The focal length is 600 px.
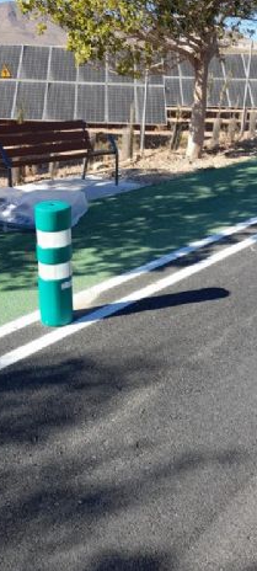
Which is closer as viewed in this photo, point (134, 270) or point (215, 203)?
point (134, 270)

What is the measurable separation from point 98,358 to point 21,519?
5.35ft

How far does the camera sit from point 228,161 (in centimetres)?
1278

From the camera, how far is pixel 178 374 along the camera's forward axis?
416cm

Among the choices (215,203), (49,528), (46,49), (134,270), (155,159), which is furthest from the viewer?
(46,49)

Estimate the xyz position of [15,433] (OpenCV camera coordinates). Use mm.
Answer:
(-659, 861, 3502)

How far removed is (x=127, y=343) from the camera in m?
4.59

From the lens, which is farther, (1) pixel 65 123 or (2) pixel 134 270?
(1) pixel 65 123

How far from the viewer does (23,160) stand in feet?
32.9

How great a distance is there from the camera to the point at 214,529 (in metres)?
2.84

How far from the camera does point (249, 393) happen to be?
156 inches

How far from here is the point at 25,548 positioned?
8.90 feet

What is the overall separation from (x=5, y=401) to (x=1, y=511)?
96cm

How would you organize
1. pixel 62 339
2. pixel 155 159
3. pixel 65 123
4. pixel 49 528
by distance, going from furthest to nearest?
pixel 155 159 → pixel 65 123 → pixel 62 339 → pixel 49 528

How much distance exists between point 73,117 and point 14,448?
17.2 m

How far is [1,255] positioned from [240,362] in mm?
3290

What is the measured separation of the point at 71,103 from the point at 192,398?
17.5 m

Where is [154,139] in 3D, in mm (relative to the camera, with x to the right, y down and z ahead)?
(764, -4308, 17574)

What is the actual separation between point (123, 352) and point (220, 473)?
4.74 feet

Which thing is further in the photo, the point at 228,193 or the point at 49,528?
the point at 228,193

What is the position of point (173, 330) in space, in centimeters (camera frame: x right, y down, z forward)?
(37, 36, 483)

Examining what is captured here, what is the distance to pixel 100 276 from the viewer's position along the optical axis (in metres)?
6.06

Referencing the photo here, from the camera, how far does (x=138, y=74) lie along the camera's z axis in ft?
42.2
